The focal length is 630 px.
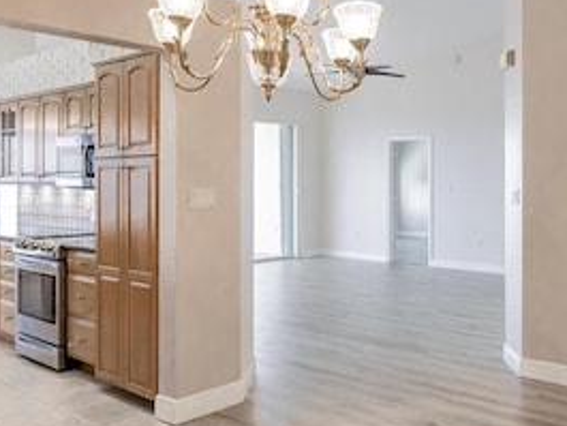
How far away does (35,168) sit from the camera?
23.0 ft

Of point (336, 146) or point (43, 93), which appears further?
point (336, 146)

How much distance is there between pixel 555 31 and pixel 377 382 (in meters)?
2.68

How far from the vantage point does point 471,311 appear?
6472mm

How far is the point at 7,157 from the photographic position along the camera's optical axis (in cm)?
763

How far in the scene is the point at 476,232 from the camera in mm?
9295

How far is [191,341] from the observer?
3.93 meters

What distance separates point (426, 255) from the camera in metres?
10.1

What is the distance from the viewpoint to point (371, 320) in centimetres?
629

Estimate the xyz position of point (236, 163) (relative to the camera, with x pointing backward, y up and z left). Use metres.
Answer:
(-4.07, 0.31, 0.25)

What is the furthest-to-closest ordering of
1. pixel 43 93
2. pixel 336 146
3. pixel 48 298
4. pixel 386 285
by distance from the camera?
1. pixel 336 146
2. pixel 386 285
3. pixel 43 93
4. pixel 48 298

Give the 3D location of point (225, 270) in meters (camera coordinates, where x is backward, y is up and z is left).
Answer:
(-4.06, -0.35, 0.31)

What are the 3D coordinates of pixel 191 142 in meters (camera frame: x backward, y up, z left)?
(-3.87, 0.41, 0.49)

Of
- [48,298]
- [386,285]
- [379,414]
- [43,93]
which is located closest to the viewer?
[379,414]

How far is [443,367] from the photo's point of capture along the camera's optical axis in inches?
181

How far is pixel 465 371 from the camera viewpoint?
4.45m

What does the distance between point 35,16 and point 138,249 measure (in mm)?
1464

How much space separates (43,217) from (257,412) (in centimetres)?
408

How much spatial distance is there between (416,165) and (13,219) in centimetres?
570

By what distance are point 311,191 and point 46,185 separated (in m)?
5.52

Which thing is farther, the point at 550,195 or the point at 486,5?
the point at 486,5

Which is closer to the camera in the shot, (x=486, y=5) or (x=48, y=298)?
(x=48, y=298)

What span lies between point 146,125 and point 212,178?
49cm
